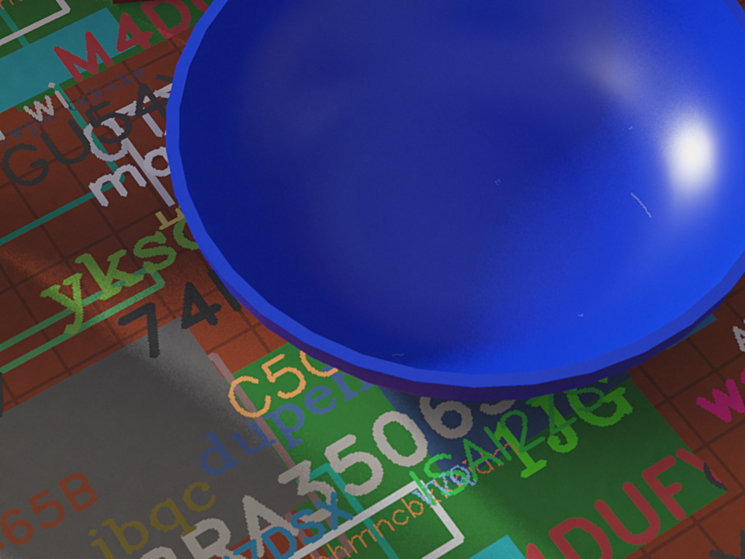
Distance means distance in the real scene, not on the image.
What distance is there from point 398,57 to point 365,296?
0.233 ft

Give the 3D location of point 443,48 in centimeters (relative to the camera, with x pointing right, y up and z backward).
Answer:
(1.8, 6.0, -46.8)

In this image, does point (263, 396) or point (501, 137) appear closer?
point (263, 396)

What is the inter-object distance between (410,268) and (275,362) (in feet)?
0.132

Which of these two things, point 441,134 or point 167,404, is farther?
point 441,134

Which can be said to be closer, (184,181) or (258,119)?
(184,181)

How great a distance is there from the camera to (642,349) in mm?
382

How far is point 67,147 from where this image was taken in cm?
46.2

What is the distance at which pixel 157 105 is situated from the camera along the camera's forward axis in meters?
0.469

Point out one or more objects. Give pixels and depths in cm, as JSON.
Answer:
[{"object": "bowl", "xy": [467, 181], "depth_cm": 45.0}]

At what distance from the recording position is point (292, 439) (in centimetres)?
41.6

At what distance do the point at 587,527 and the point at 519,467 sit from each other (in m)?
0.021

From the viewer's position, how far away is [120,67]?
47.6 cm

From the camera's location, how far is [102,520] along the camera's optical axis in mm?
406

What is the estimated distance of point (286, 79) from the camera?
1.491 feet

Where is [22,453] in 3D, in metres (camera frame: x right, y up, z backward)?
(-0.081, -0.040, -0.415)

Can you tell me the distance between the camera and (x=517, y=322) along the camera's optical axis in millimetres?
427

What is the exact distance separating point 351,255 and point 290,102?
4.5 centimetres
